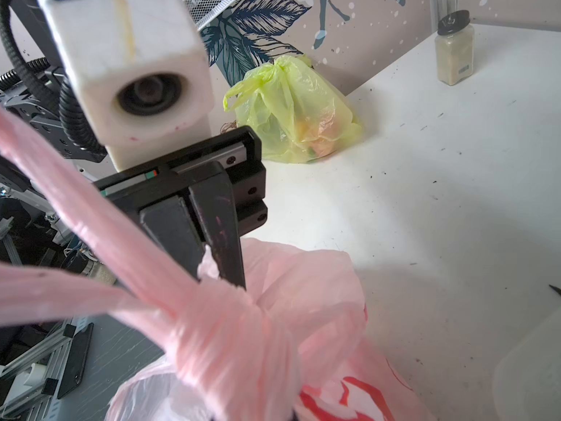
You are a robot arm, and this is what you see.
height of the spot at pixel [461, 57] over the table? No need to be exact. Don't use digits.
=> five centimetres
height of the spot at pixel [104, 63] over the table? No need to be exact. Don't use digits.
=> thirty-six centimetres
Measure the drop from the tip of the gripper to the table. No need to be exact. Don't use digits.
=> twenty-eight centimetres
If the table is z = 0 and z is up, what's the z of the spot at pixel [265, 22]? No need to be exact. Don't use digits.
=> twenty-three centimetres
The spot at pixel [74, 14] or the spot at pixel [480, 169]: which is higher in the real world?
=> the spot at pixel [74, 14]
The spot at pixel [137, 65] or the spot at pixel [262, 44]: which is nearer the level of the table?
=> the spot at pixel [262, 44]
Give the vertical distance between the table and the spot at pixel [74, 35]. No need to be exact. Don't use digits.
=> thirty-seven centimetres
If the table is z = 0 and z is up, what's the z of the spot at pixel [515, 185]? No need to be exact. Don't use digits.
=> zero centimetres
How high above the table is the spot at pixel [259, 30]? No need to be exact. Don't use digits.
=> twenty-two centimetres
